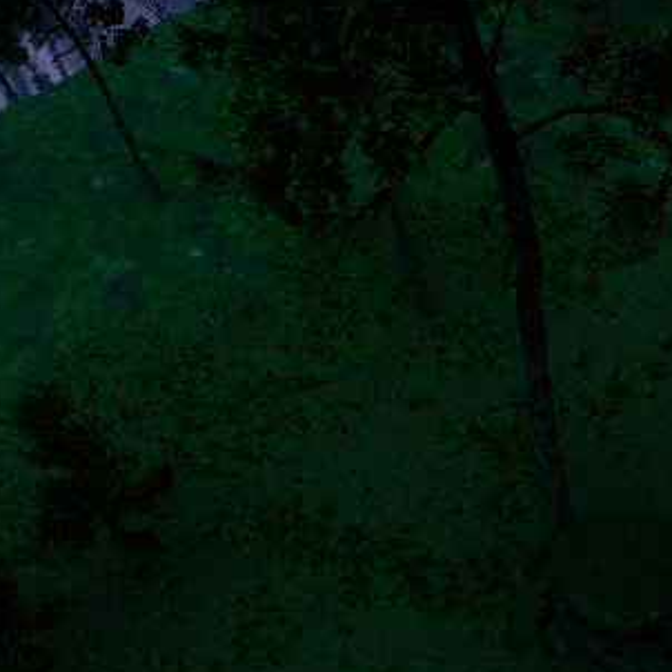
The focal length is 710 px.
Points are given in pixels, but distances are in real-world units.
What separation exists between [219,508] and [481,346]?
12.7 metres

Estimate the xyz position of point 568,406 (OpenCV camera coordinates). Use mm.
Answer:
(8187, 2506, 26354)

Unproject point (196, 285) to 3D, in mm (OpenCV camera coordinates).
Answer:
(-7920, -2828, 39540)

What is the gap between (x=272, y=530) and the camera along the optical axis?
26.6m

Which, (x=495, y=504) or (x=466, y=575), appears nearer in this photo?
(x=466, y=575)

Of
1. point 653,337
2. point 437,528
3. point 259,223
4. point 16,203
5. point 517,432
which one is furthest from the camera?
point 16,203

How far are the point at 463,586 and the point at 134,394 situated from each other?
63.6ft

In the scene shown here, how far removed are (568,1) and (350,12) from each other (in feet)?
161

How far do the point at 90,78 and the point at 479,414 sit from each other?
48.5 m

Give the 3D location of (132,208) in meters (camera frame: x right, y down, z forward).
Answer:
(-13.34, -8.34, 45.35)

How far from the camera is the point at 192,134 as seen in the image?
49996 mm

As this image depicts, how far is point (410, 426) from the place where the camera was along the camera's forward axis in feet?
93.2

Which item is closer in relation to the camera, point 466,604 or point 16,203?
point 466,604

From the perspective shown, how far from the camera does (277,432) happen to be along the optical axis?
3072cm

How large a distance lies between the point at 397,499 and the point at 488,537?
12.0ft

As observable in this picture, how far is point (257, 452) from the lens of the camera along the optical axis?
30.4 metres

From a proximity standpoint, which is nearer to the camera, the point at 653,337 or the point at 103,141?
the point at 653,337

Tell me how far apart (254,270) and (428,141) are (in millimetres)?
26247

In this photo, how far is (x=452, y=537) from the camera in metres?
23.9

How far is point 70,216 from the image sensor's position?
45997mm

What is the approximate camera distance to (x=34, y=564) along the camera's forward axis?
92.1 feet

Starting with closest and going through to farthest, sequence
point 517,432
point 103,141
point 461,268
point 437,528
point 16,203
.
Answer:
point 437,528, point 517,432, point 461,268, point 16,203, point 103,141

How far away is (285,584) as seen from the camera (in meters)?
24.2
